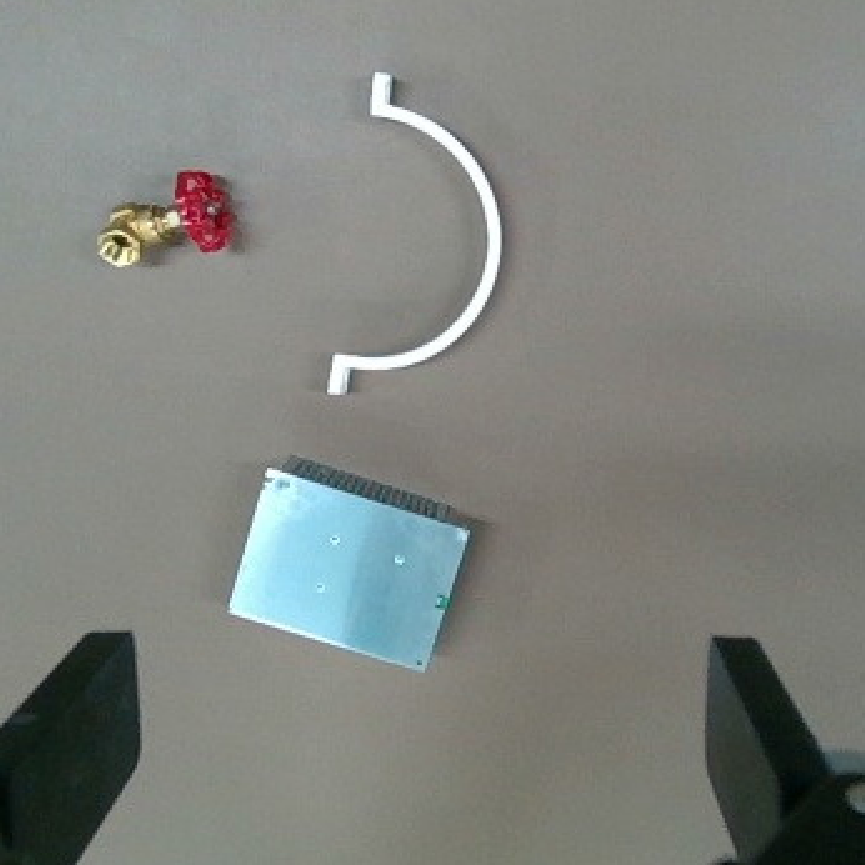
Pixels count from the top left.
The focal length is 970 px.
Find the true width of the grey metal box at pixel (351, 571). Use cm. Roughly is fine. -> 13 cm
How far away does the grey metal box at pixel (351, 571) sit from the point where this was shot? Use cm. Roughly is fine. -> 60 cm
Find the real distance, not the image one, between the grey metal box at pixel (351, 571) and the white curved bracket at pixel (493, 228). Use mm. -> 228 mm
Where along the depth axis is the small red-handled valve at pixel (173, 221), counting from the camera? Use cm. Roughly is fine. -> 58 cm
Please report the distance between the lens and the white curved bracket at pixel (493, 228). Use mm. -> 587 mm
